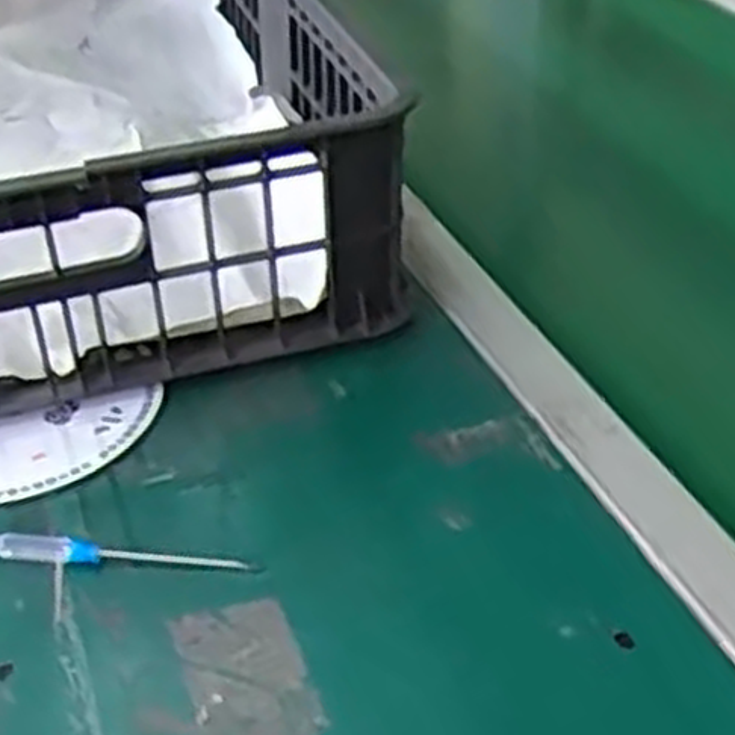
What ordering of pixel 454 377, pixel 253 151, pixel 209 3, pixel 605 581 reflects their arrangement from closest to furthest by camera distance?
pixel 605 581, pixel 253 151, pixel 454 377, pixel 209 3

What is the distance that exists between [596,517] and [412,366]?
15.1cm

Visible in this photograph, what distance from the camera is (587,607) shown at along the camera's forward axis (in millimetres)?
516

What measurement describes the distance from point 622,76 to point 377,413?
1186 mm

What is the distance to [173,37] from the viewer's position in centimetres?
101.8

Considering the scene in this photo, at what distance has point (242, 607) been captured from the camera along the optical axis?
1.693 ft

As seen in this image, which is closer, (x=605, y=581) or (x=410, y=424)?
(x=605, y=581)

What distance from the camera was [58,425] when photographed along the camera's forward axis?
625mm

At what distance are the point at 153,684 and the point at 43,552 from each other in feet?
0.329

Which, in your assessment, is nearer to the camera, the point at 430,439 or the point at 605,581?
the point at 605,581

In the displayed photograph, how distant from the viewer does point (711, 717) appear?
18.48 inches

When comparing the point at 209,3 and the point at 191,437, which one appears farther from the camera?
the point at 209,3

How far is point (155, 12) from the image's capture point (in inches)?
40.38

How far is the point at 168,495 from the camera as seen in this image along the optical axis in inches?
22.88

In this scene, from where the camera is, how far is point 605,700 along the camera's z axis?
0.482 m

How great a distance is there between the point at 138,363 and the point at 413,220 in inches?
9.01

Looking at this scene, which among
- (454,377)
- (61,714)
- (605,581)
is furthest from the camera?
(454,377)

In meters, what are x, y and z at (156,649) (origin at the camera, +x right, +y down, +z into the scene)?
(-0.092, 0.123, 0.500)

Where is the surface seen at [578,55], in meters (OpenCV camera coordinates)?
(0.286, -0.425, 1.649)

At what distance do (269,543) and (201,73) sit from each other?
588mm

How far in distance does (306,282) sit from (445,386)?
0.320 feet

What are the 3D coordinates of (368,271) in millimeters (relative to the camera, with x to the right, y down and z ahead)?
(0, -54, 672)

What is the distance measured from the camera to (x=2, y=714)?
1.550 ft
